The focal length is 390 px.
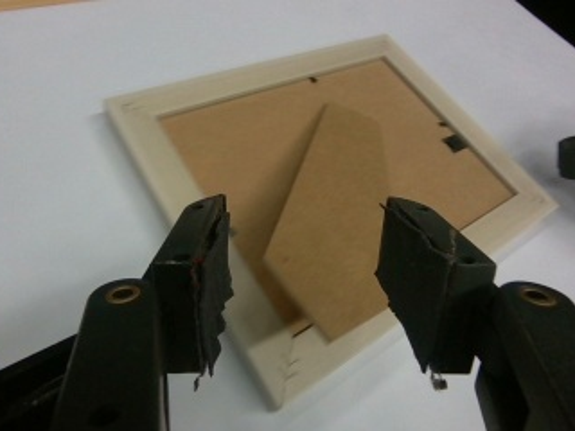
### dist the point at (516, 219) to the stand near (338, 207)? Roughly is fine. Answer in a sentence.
That's roughly 147 millimetres.

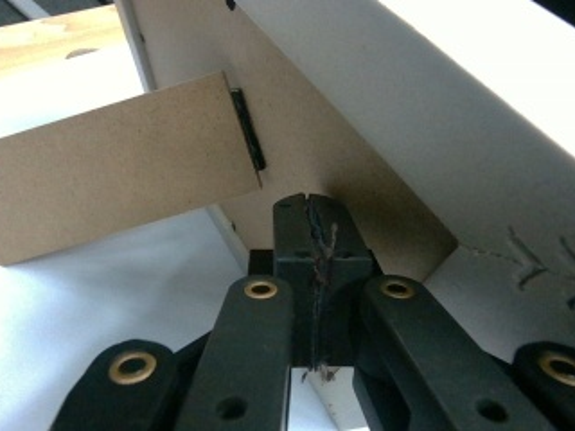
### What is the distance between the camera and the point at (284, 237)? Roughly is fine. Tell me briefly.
91 millimetres.

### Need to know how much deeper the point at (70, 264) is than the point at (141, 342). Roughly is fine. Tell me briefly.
151 millimetres, approximately.

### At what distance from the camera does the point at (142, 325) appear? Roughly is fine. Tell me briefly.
Looks like 204 millimetres.

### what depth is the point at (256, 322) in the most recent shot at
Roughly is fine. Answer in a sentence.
It's about 65 millimetres away.

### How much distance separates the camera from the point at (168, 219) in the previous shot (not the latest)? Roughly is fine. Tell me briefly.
Roughly 217 millimetres.

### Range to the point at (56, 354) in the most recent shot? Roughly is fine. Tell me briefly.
About 183 millimetres from the camera.

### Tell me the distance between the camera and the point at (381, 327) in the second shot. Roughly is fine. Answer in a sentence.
That's 67 millimetres.

